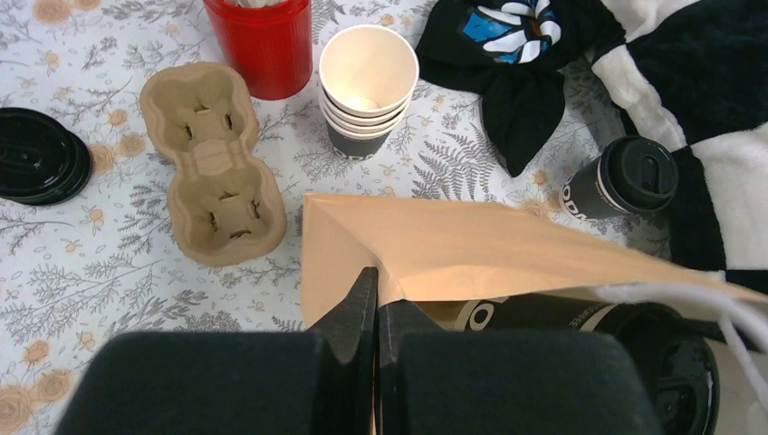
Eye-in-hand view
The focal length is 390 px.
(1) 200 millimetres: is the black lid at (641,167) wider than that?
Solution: no
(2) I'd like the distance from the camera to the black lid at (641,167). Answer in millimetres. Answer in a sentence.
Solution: The black lid at (641,167) sits about 417 millimetres away.
